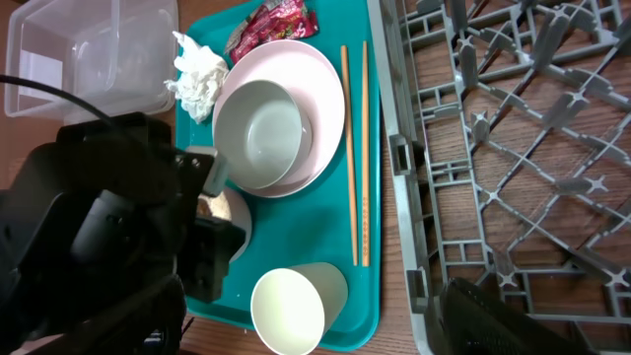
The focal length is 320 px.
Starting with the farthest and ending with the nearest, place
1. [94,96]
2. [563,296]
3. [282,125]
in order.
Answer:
[94,96], [282,125], [563,296]

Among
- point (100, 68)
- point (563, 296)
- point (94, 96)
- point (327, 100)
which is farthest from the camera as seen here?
point (100, 68)

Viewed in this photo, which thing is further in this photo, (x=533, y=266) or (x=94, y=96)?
(x=94, y=96)

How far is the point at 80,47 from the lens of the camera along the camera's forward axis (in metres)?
0.623

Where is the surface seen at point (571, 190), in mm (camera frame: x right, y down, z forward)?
(193, 11, 236)

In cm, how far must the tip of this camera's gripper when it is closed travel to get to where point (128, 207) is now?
11.7

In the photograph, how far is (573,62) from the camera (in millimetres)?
259

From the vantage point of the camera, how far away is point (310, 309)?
0.933 ft

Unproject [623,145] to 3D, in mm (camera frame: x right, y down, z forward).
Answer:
(239, -23, 244)

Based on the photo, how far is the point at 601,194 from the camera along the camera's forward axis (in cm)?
24.8

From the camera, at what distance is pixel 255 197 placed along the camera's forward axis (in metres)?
0.406

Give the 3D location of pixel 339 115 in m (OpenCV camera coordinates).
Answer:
(0.028, -0.063, 0.339)

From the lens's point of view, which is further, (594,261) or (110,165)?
(594,261)

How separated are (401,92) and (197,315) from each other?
381 mm

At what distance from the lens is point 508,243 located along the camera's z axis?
272mm

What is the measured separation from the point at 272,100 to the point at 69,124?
0.473 metres

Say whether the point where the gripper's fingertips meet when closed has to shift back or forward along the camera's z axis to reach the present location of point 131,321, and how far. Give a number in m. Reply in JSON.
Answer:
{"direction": "back", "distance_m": 0.026}

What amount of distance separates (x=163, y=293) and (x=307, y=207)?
0.954 feet

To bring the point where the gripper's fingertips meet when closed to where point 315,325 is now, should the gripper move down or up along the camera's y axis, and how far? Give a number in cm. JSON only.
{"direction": "down", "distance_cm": 9.6}

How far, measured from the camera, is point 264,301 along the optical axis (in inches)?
11.81

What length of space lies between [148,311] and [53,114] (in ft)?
2.087

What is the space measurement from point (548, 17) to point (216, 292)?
1.013 ft

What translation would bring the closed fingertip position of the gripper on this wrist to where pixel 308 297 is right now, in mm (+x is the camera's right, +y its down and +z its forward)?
(-4, 73, 190)

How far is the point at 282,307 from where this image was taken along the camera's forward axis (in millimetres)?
301

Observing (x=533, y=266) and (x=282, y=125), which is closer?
(x=533, y=266)

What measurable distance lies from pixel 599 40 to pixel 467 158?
0.126 metres

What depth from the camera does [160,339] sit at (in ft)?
0.268
